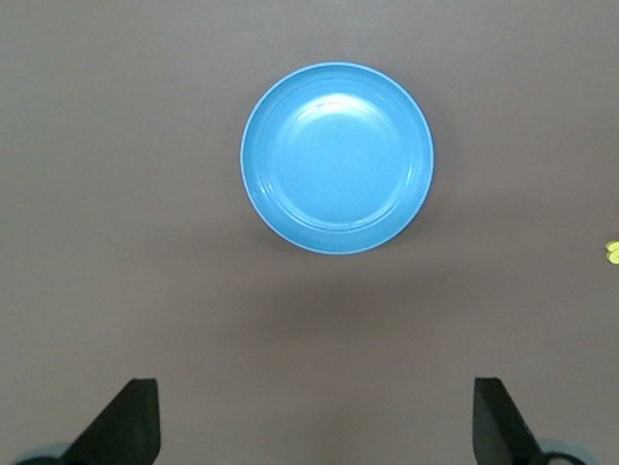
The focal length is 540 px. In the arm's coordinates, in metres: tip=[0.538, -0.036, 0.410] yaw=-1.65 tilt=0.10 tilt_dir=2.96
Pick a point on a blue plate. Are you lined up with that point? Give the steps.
Blue plate: pixel (337, 153)
Where the gripper would land: (346, 174)
Error right in the picture ≈ -0.009 m
Error up in the picture ≈ 0.021 m
Picture right, in the arm's axes = (cos(yaw), sin(yaw)) = (cos(-1.65), sin(-1.65)) = (-0.079, -0.997)
Picture up, in the arm's axes = (-sin(yaw), cos(yaw)) = (0.997, -0.079)
Move = error right × picture right + error up × picture up = -0.009 × (-0.079, -0.997) + 0.021 × (0.997, -0.079) = (0.022, 0.007) m
New position = tip + move = (0.538, -0.036) + (0.022, 0.007) = (0.560, -0.029) m
Length of the move = √(0.022² + 0.007²) = 0.023 m
Lined up (within 0.02 m)? 0.023 ≥ 0.02, so no
